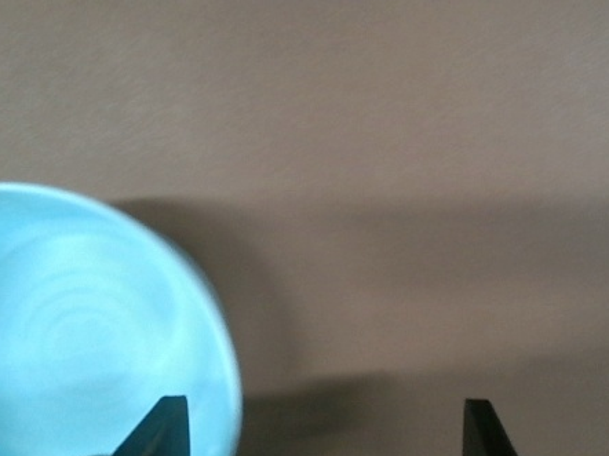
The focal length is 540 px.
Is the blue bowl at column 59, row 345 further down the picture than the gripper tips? no
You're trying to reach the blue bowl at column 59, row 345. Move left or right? left
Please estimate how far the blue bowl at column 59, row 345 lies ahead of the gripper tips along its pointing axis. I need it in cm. roughly 2.6 centimetres
